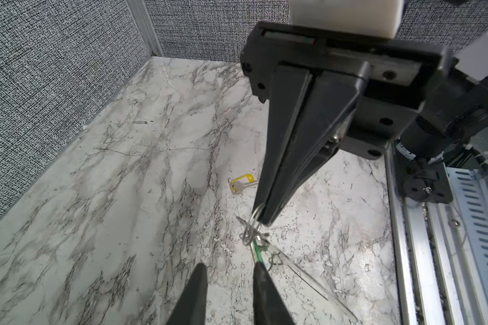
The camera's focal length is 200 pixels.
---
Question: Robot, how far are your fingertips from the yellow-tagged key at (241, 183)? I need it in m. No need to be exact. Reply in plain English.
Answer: My estimate: 0.30 m.

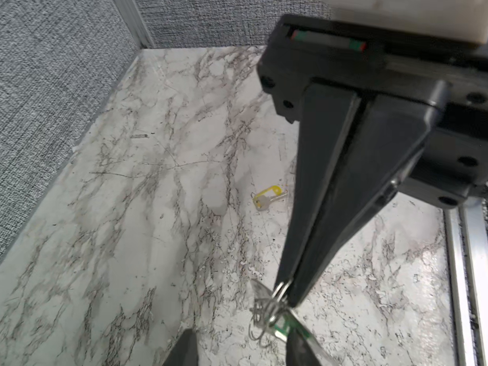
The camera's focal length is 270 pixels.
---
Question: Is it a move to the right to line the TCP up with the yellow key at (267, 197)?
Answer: Yes

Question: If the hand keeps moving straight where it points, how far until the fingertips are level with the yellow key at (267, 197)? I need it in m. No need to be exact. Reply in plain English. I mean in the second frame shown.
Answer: About 0.33 m along the axis.

